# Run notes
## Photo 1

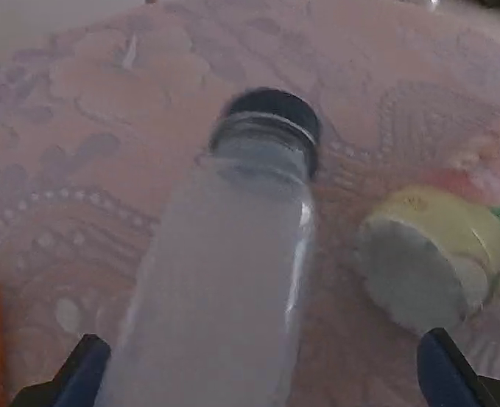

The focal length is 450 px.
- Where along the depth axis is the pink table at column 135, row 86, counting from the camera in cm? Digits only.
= 22.4
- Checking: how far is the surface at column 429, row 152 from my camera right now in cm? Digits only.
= 21.0
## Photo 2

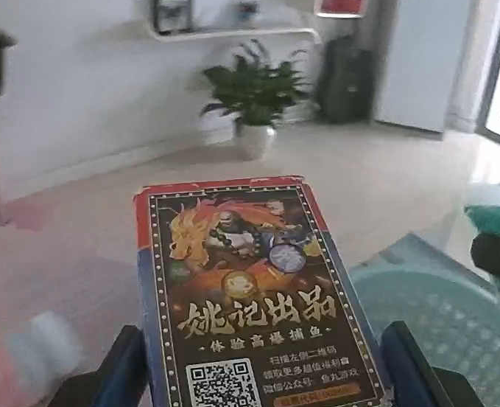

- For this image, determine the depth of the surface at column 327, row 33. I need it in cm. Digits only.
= 235.7
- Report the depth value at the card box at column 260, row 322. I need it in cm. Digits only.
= 10.8
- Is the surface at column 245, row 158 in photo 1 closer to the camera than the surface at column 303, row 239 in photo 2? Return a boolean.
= false
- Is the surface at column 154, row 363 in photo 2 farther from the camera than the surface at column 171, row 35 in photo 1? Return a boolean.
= false
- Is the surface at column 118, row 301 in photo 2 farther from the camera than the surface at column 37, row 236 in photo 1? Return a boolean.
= true
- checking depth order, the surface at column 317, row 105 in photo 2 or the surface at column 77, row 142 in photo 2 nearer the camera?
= surface at column 77, row 142 in photo 2
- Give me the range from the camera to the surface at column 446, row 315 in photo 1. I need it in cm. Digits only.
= 13.1
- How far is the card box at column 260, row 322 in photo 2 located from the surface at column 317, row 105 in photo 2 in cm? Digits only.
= 255.5
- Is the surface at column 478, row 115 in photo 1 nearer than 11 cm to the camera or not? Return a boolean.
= false
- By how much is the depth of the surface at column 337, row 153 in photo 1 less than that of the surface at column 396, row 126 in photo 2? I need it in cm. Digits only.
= 247.6
